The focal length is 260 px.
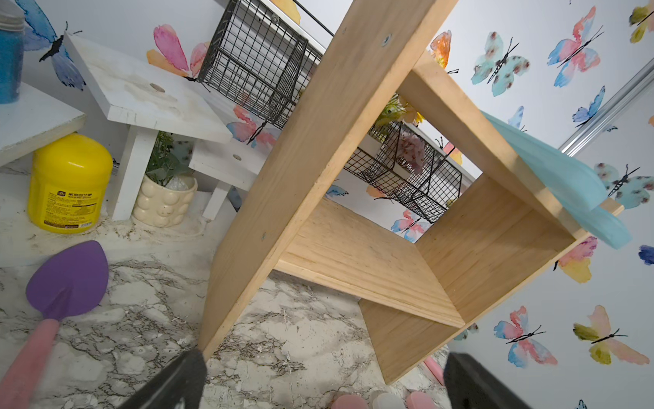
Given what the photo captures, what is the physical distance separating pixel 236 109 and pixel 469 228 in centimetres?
51.9

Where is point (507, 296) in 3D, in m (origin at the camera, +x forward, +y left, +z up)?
(0.417, -0.294, -0.141)

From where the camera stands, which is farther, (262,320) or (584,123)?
(584,123)

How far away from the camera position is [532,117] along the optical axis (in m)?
0.716

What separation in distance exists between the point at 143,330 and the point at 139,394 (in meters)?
0.348

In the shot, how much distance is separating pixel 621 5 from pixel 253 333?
3.315ft

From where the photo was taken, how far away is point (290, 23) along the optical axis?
453 millimetres

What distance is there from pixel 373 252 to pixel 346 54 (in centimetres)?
27.1

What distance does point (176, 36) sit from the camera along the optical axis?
0.459m

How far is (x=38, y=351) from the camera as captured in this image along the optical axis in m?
0.250

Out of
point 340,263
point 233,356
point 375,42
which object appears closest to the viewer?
point 375,42

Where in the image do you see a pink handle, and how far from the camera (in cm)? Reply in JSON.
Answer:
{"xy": [30, 367], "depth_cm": 23.7}

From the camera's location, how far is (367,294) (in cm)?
33.4

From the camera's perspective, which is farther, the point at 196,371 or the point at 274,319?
the point at 274,319

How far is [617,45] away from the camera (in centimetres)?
65.3

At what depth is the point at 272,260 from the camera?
0.264 meters

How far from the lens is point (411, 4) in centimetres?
20.3

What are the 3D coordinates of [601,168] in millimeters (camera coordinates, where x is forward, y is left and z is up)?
(698, -731, 89)
